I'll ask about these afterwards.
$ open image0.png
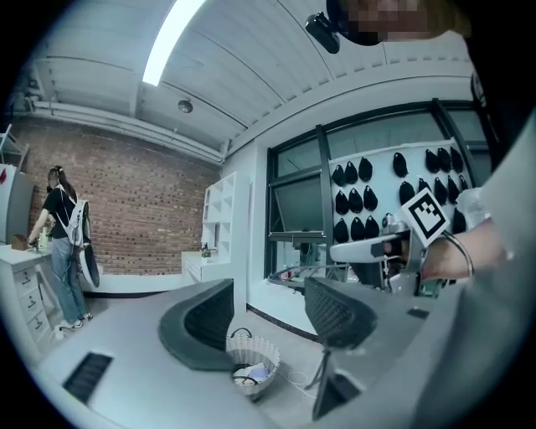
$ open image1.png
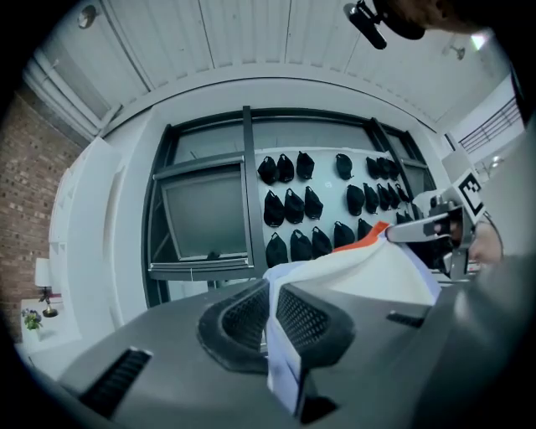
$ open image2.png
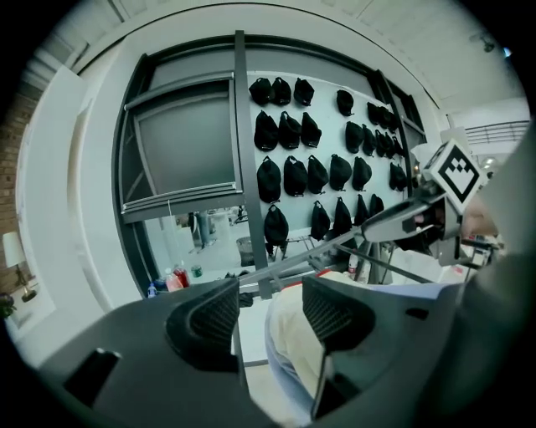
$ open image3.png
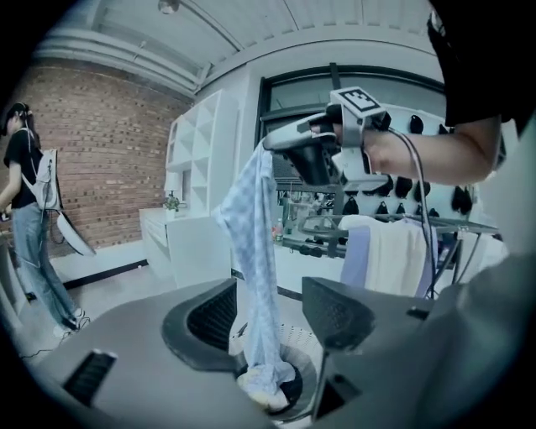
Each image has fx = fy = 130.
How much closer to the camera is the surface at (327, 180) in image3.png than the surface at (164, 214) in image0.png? 1.48 metres.
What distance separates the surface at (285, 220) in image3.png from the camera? 1.56 metres.
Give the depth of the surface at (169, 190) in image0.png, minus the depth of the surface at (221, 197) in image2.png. 1.09 metres.
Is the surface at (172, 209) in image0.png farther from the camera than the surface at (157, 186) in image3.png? Yes.
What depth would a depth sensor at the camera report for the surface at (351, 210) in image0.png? 1.23 metres.
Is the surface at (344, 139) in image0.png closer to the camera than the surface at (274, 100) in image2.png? No.
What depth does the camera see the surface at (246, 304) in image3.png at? 0.98 metres.
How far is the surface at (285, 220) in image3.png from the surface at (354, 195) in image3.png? 0.83 metres.
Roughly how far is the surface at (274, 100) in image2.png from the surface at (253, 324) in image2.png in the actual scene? 1.41 metres.
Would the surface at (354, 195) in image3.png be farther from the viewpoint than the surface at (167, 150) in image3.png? No.
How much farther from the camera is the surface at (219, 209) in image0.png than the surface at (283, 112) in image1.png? 0.86 metres.
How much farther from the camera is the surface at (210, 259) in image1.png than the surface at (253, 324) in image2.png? 0.42 metres.
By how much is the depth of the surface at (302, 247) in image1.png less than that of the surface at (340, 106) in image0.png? 0.34 metres.
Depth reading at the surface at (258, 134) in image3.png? 1.33 metres.
